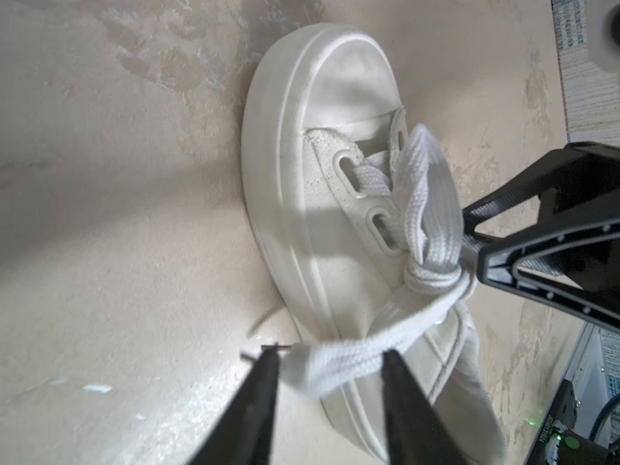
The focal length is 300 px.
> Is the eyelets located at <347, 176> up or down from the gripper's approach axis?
Up
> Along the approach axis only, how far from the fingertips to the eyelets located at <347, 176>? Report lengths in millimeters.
78 millimeters
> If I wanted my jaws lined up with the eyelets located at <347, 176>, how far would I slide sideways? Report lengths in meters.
Right by 0.010 meters
